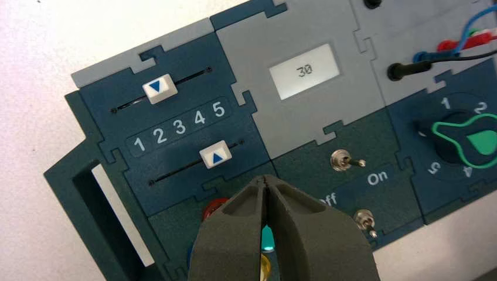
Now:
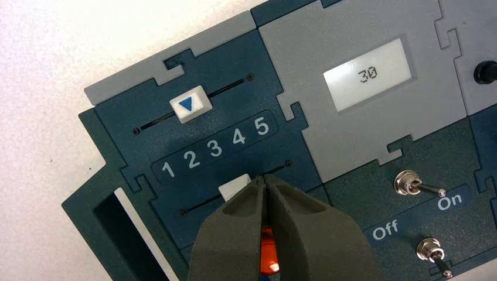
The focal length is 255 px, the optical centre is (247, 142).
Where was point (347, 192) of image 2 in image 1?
[292, 168]
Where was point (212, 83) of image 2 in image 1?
[178, 73]
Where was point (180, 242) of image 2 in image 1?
[148, 210]
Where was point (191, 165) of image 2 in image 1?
[159, 141]
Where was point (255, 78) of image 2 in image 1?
[213, 70]
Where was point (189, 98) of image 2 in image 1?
[157, 81]
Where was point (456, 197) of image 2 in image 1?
[382, 174]
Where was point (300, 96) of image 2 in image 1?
[250, 86]
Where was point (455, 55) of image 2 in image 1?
[371, 57]
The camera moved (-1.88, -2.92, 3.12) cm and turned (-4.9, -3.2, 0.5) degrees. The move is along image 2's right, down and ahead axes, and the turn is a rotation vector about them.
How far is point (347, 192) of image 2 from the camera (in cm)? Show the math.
In image 1: (292, 168)
Lens distortion: small
With the camera's turn undone = (292, 168) rotated by (4.9, 3.2, -0.5) degrees = (307, 146)
Shift in y = 146 - 192 = -46 px
Pixels from centre = 146 - 142 = 4 px
Depth = (focal length * move down - pixels from centre * move ahead) / shift = (255 * (-2.92) - 4 * 3.12) / (-46) = (-744.6 - 12.48) / (-46) = -757.08 / (-46) = 16.5 cm
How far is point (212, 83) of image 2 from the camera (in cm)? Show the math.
In image 1: (178, 73)
Lens distortion: small
With the camera's turn undone = (178, 73) rotated by (4.9, 3.2, -0.5) degrees = (191, 51)
Shift in y = 51 - 83 = -32 px
Pixels from centre = 51 - 142 = -91 px
Depth = (focal length * move down - pixels from centre * move ahead) / shift = (255 * (-2.92) - (-91) * 3.12) / (-32) = (-744.6 - (-283.92)) / (-32) = -460.68 / (-32) = 14.4 cm
